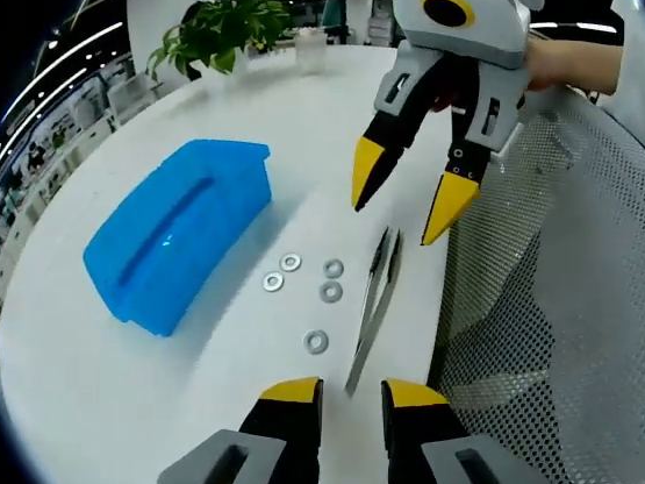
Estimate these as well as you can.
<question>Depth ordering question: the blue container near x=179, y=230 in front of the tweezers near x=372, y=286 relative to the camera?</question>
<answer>yes</answer>
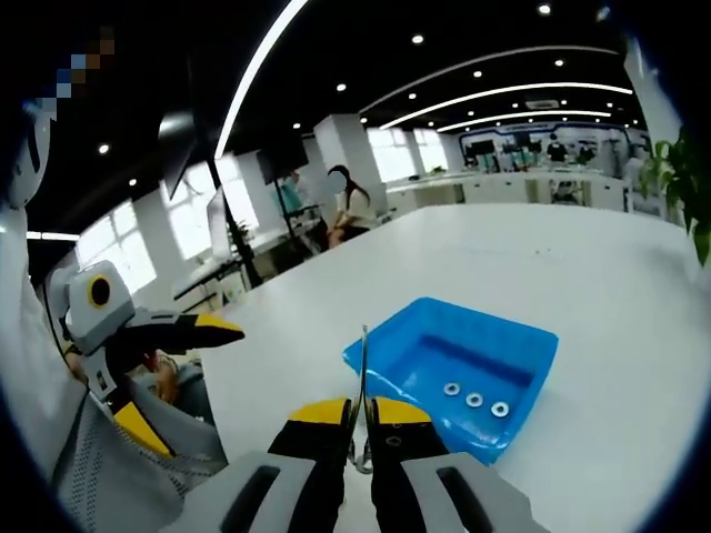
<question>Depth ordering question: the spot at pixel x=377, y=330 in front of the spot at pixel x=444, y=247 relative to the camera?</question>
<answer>yes</answer>
